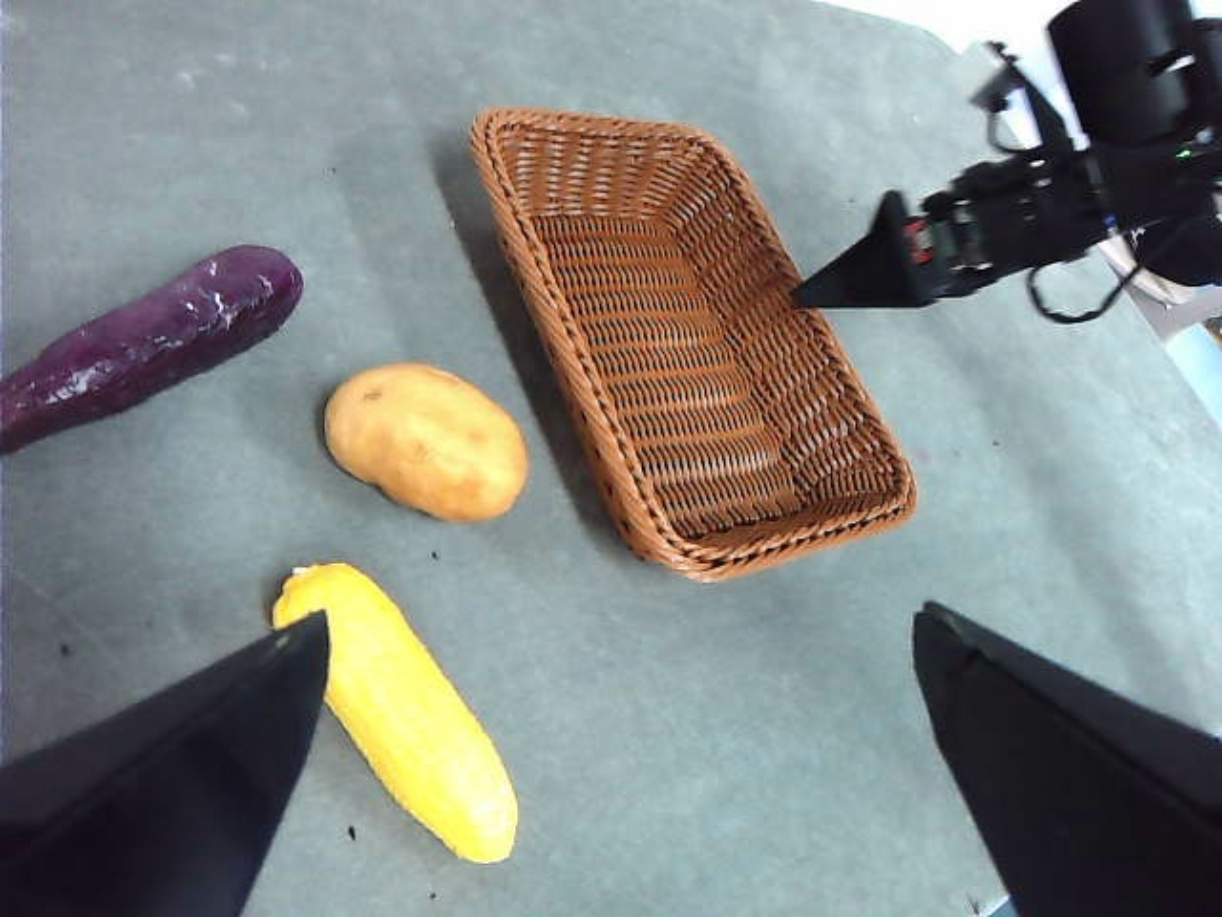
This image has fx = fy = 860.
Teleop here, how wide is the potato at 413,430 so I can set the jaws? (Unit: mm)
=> 60 millimeters.
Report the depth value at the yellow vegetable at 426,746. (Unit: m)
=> 0.324 meters.
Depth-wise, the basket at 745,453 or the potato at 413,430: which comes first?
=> The potato.
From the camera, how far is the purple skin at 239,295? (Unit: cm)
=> 38.5 centimeters.
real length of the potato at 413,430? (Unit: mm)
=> 93 millimeters.
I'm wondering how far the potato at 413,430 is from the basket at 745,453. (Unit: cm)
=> 22.9 centimeters.
